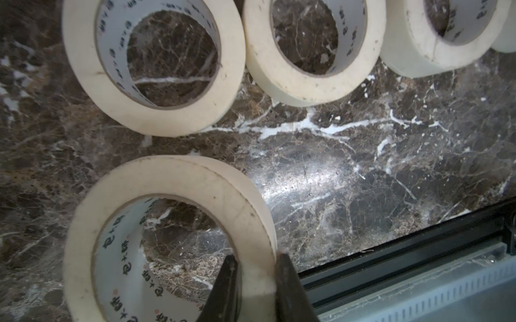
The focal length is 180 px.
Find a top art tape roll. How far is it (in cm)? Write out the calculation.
Pixel: (99, 22)
Edges: (72, 68), (243, 68)
Apparent size = 243 - 72 = 171 px
Actual size ~ 11.1 cm
Distance from the camera = focal length * actual size / apparent size = 180 * 11.1 / 171 = 11.7 cm
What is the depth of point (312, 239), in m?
0.215
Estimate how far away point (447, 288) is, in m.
0.264
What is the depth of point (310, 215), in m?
0.208
